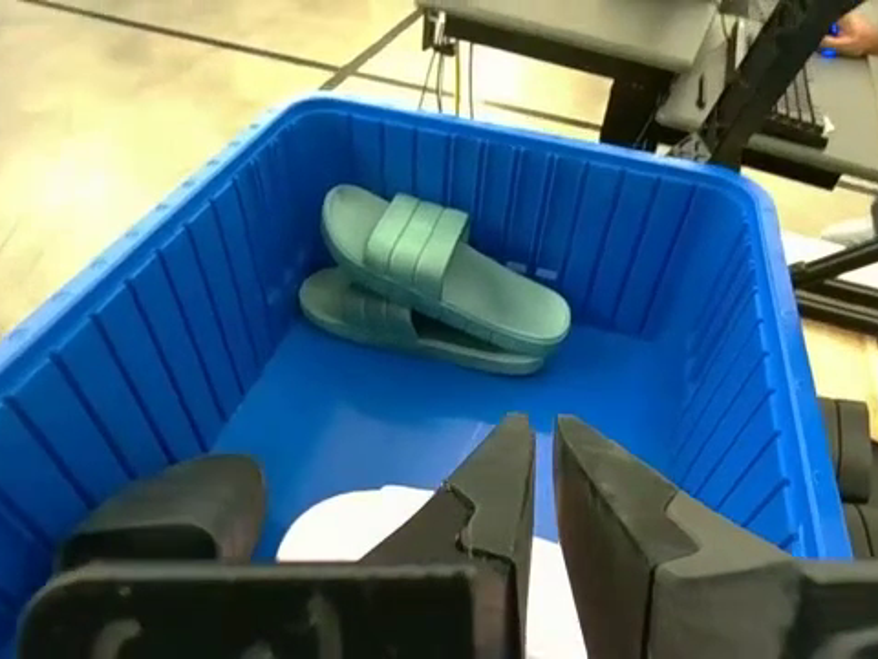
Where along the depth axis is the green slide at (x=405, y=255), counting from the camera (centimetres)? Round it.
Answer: 52 centimetres
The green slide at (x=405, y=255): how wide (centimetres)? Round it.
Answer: 10 centimetres
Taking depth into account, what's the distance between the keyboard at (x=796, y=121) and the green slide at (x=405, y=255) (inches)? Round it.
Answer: 27 inches
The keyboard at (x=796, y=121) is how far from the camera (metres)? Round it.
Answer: 0.86 metres
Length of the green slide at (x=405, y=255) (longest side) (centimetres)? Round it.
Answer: 25 centimetres
